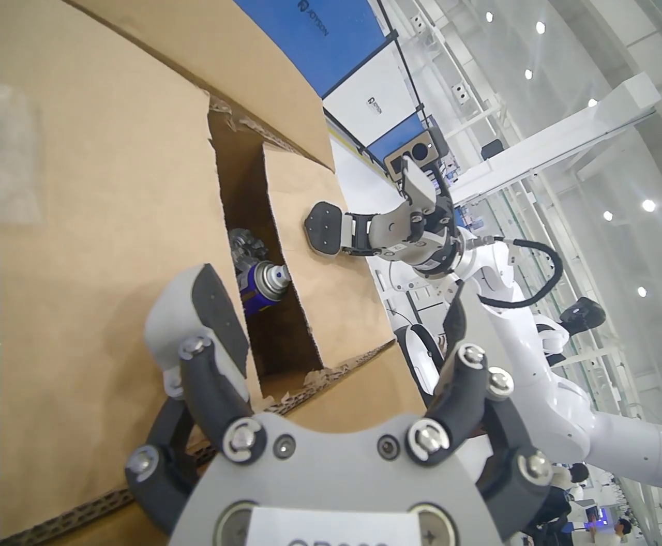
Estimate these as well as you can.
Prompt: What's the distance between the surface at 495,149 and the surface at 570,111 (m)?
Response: 1.53m

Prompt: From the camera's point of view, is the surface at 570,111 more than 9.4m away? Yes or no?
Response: no

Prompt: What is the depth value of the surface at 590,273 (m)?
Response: 5.22m

